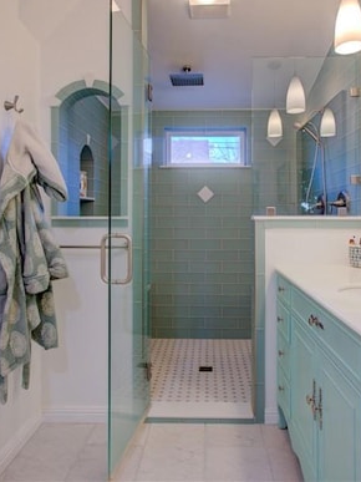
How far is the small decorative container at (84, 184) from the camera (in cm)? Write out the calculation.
Edge pixels: (83, 170), (83, 198)
Physical span ~ 19.3 cm
Apparent span = 198 - 170 = 28 px
Focal length ~ 320 px
Distance = focal length * physical span / apparent span = 320 * 19.3 / 28 = 220.6 cm
